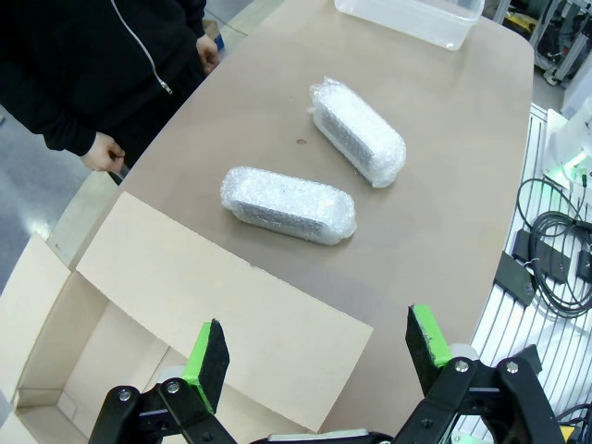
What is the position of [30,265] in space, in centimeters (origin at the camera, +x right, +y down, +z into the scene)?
(-37.3, 5.7, 36.2)

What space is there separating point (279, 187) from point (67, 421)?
19.49 inches

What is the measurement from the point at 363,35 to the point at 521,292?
1.989 feet

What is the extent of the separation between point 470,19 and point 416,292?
50.1 centimetres

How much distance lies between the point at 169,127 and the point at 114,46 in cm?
19.6

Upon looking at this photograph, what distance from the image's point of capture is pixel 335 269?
449 mm

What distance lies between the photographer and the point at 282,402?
29.7cm

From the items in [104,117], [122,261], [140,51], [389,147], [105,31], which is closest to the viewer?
[122,261]

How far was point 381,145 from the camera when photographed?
1.375 feet

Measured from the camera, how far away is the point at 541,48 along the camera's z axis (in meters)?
1.605

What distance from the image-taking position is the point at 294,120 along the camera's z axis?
0.539 m

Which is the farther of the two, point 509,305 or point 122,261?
point 509,305

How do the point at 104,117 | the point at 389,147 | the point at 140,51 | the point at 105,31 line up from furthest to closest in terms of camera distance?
the point at 104,117
the point at 140,51
the point at 105,31
the point at 389,147

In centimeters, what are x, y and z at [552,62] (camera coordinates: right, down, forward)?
(176.5, -112.1, 160.3)

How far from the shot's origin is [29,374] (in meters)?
0.322

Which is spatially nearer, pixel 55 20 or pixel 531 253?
pixel 55 20

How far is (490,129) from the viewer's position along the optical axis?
514mm

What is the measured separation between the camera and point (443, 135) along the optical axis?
51.3 centimetres

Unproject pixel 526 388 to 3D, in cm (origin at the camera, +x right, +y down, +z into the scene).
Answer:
(7.0, 5.0, 7.5)

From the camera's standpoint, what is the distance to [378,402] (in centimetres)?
38.3

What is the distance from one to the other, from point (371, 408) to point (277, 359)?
17.0 cm

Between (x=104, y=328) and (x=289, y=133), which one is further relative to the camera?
(x=289, y=133)

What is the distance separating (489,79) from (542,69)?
199.1 cm
